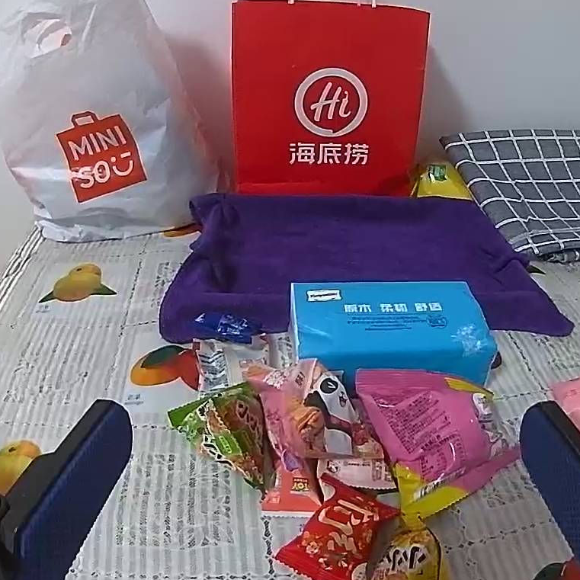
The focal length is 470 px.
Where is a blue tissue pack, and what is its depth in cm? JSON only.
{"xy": [344, 325], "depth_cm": 34.3}
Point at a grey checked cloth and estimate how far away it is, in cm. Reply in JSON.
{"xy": [565, 197], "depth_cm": 61.8}
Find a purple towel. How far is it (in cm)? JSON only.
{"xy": [256, 245], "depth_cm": 52.8}
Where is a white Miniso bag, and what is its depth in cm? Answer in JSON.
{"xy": [104, 145], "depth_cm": 46.7}
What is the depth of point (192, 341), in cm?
39.5
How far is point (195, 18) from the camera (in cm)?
52.7
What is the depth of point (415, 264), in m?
0.518
